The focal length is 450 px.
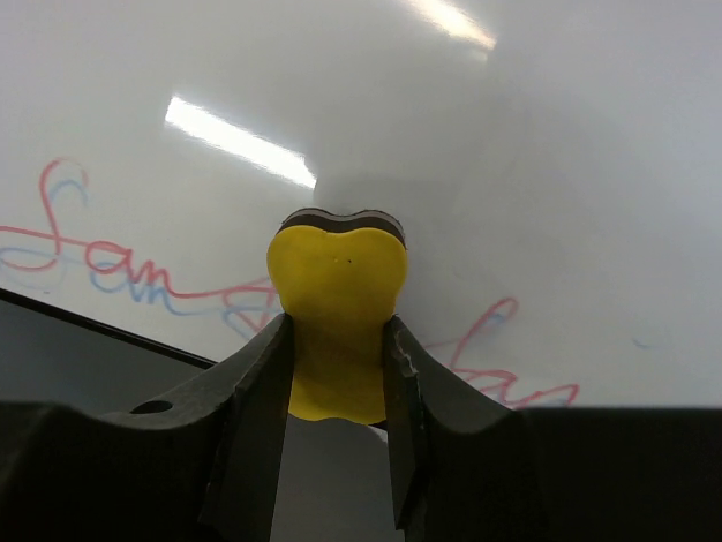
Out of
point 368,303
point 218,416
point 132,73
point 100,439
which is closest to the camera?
point 100,439

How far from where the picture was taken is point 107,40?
160 millimetres

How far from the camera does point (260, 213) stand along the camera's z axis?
0.604 feet

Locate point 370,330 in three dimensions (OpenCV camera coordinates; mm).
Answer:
(3, 18, 136)

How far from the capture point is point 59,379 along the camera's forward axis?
0.226 metres

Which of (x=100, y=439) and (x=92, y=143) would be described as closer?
(x=100, y=439)

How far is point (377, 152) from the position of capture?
171 millimetres

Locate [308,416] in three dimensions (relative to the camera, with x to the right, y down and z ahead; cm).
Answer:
(-1.8, 4.9, 15.2)

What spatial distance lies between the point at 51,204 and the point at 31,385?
0.348 feet

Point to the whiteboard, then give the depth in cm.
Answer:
(543, 166), 16.8 cm

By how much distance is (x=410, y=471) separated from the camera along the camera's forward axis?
0.078 meters

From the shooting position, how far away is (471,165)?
0.559 ft

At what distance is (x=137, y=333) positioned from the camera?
0.210m

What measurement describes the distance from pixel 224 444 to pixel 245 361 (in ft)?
0.106

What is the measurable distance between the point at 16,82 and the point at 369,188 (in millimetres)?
135

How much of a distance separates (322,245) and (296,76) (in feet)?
0.241

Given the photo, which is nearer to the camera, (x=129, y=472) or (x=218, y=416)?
(x=129, y=472)

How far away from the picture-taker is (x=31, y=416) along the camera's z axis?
0.035m
